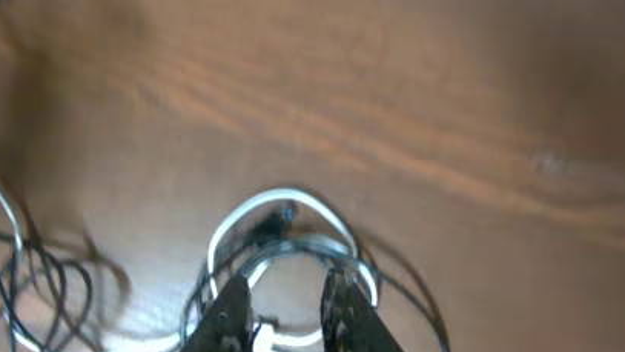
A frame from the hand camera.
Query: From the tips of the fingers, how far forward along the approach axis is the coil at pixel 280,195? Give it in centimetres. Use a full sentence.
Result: Counting only the direction the gripper points, the coil at pixel 280,195 is ahead of the jaw tips by 26 centimetres.
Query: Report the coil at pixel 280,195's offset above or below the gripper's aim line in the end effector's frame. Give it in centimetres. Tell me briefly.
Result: Move the gripper 13 centimetres down.
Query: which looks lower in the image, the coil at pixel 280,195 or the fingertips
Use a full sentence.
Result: The fingertips are lower in the image.
